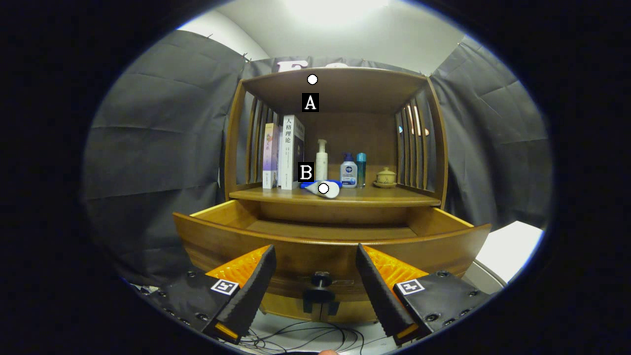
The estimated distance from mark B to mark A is 373 mm.
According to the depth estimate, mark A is 387 mm from the camera.
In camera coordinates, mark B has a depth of 348 mm.
